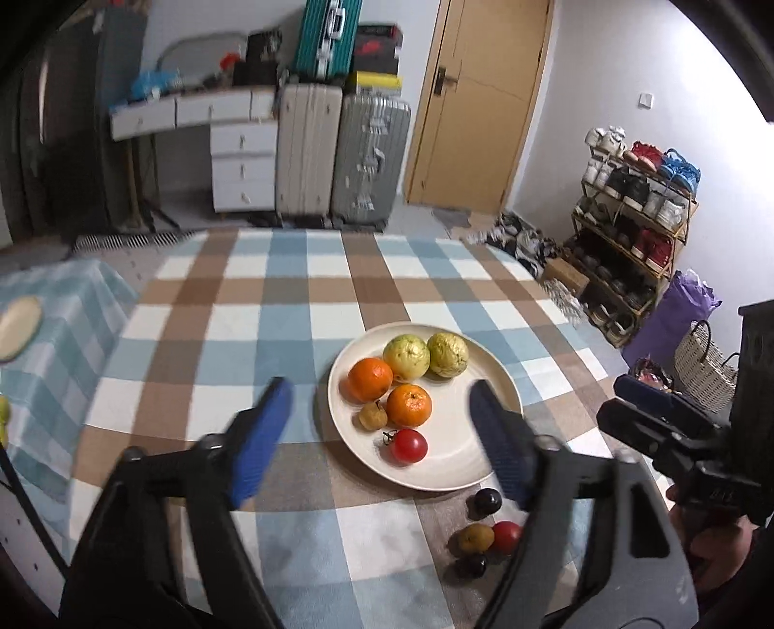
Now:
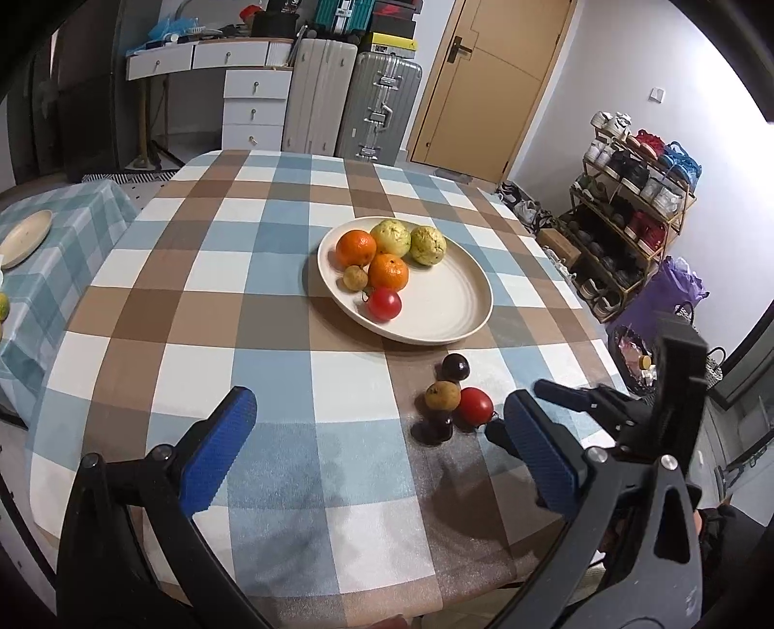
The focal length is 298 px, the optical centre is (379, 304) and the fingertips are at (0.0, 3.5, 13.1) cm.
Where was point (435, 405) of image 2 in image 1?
[469, 550]
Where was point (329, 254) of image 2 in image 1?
[340, 385]
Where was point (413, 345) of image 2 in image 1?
[443, 491]
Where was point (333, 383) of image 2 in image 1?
[364, 540]
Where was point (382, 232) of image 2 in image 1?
[397, 356]
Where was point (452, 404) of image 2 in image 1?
[485, 546]
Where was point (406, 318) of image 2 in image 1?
[432, 455]
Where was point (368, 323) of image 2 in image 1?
[393, 475]
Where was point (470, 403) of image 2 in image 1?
[502, 537]
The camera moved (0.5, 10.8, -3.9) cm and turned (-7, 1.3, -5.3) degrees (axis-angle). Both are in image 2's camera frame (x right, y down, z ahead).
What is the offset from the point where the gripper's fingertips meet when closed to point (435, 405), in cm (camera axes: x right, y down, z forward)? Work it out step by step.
In image 1: (469, 550)
Lens distortion: too large to triangulate
Depth by eye ≈ 24.8 cm
Right of the camera ≈ 4.9 cm
Down from the camera ≈ 8.9 cm
From the fingertips = (right, down, depth) − fingertips = (4.9, 8.9, 24.8) − (0.0, 3.5, 13.1) = (4.9, 5.4, 11.7) cm
Is that point where the fingertips would close? no
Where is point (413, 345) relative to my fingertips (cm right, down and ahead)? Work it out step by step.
In image 1: (443, 491)
Lens distortion: too large to triangulate
Depth by eye ≈ 31.5 cm
Right of the camera = (x − centre x) × depth ÷ focal length = (413 − 379) × 31.5 ÷ 298 = 3.6 cm
Down from the camera = (y − centre y) × depth ÷ focal length = (345 − 304) × 31.5 ÷ 298 = 4.3 cm
From the fingertips = (right, down, depth) − fingertips = (3.6, 4.3, 31.5) − (0.0, 3.5, 13.1) = (3.6, 0.8, 18.4) cm
Is that point where the fingertips would close? no
